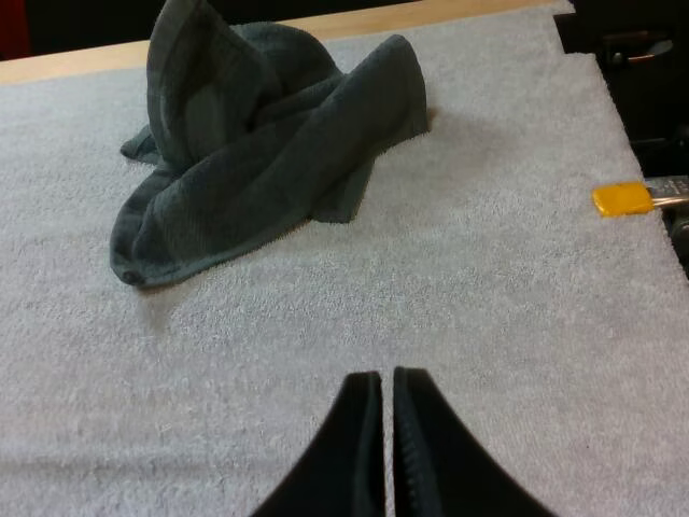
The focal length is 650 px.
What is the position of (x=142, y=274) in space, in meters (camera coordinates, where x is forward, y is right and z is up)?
(0.452, -0.144, -0.004)

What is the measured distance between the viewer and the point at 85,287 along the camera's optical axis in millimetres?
484

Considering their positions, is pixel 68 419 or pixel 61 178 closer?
pixel 68 419

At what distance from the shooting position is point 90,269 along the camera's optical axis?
0.495 meters

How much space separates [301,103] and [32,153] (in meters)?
0.270

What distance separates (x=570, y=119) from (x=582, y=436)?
27.0 cm

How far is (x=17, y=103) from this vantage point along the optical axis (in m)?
0.651

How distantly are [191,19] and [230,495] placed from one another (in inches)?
12.16

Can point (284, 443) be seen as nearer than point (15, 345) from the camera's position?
Yes

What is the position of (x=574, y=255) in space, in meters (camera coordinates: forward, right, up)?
(0.412, 0.139, 0.008)

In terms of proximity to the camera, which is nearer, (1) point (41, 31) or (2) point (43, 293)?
(2) point (43, 293)

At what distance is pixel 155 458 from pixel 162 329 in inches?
3.80

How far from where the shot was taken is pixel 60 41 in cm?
111.6

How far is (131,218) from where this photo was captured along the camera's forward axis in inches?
18.83

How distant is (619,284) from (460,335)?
99 millimetres

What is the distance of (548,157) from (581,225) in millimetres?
74

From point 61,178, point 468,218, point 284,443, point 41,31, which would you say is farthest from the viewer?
point 41,31

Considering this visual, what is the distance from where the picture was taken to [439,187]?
0.481 metres

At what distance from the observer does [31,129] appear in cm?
61.7

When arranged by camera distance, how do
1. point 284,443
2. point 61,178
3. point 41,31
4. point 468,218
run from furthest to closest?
1. point 41,31
2. point 61,178
3. point 468,218
4. point 284,443

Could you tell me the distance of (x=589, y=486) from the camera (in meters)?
0.313

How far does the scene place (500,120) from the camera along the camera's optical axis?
0.521m

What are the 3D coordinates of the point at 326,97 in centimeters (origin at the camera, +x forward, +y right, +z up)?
(49.0, -1.9, 12.8)
